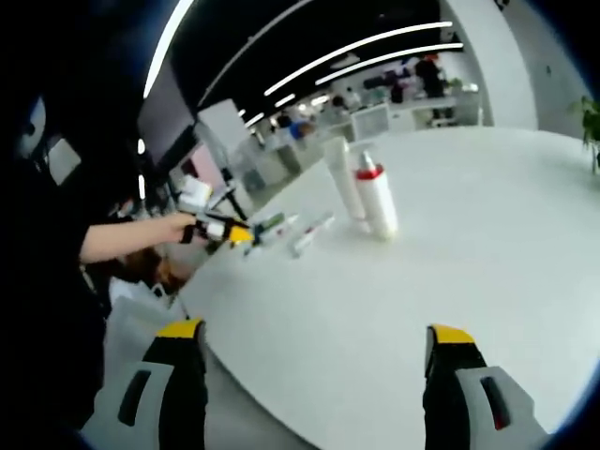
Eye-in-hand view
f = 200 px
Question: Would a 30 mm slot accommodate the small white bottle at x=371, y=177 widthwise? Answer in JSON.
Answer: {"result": false}

